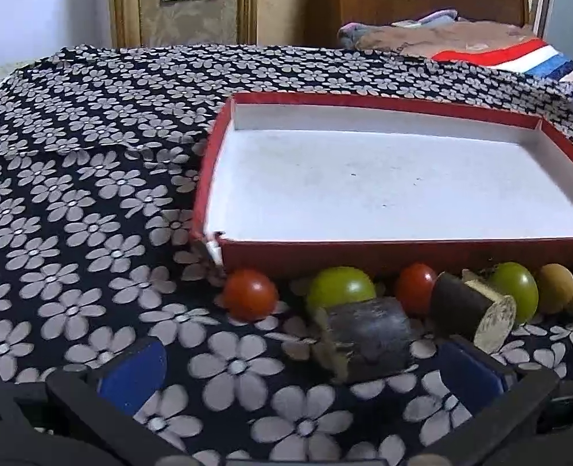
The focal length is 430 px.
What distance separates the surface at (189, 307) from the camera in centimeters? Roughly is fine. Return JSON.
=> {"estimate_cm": 22}
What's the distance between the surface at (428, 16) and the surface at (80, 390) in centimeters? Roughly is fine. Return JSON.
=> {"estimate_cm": 170}
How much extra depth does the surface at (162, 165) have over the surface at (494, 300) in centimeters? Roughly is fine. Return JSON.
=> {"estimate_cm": 15}
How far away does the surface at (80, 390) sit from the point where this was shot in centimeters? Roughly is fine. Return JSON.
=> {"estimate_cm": 8}
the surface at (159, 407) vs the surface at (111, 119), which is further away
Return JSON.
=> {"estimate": "surface at (111, 119)"}
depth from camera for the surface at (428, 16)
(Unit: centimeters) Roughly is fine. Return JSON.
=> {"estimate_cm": 142}
